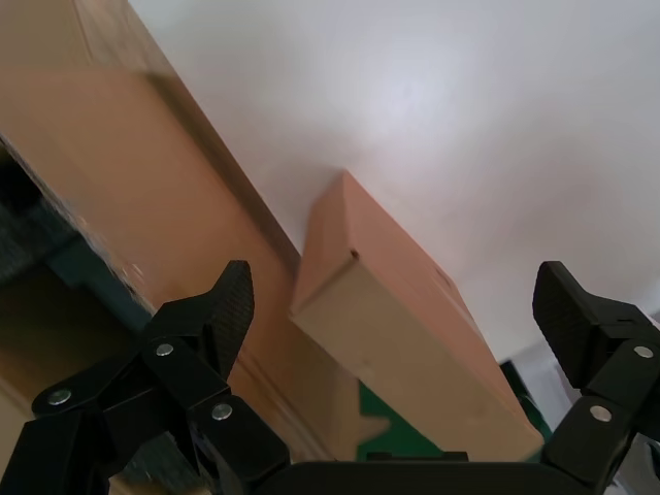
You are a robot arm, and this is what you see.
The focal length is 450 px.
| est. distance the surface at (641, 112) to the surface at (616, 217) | 10.8 centimeters |
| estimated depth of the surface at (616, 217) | 45.3 centimeters |
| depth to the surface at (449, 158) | 42.1 centimeters |
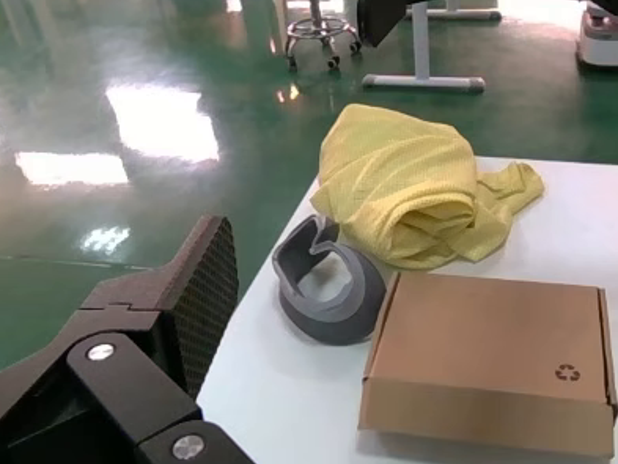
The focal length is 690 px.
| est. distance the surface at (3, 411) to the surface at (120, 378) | 1.6 centimeters |
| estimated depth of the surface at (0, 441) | 10.3 centimeters |
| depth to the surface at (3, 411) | 10.4 centimeters |
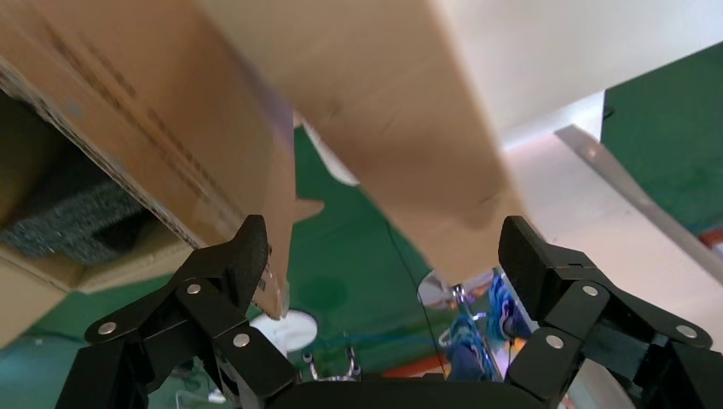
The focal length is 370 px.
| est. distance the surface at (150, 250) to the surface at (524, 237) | 38.7 centimeters |
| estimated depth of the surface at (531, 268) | 13.1 centimeters |
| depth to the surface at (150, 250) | 39.5 centimeters |
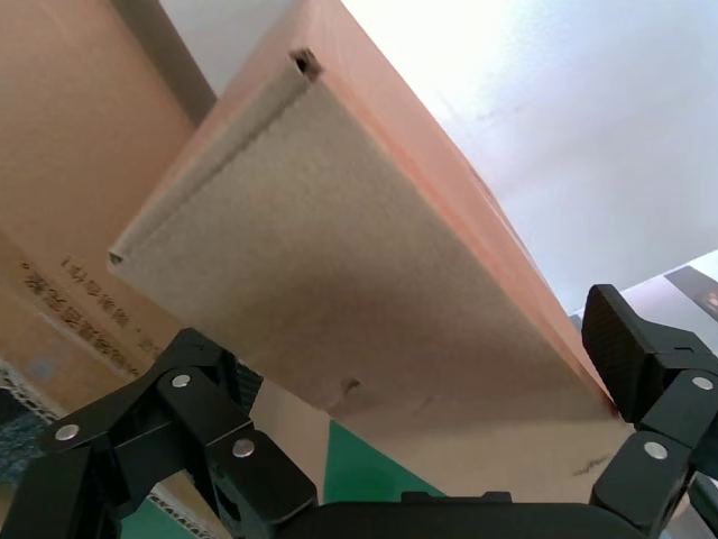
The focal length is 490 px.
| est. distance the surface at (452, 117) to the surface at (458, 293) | 22.1 centimeters |
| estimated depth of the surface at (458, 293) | 9.9 centimeters |
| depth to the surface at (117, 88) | 23.8 centimeters |
